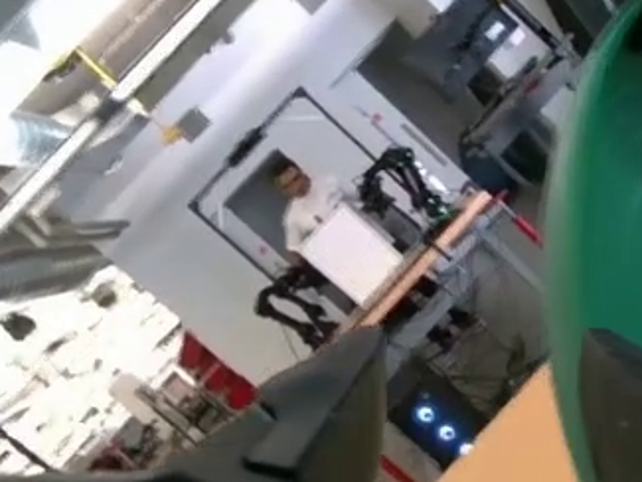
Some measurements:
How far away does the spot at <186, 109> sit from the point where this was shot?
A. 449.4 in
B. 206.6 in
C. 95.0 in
B
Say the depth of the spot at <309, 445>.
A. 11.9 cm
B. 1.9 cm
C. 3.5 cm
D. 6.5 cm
D
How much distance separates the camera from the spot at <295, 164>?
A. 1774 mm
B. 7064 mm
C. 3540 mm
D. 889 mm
C
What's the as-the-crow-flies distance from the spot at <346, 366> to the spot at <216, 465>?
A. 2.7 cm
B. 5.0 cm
A
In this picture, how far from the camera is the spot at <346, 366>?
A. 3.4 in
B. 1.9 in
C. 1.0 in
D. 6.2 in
A
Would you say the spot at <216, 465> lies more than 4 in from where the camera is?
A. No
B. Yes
A
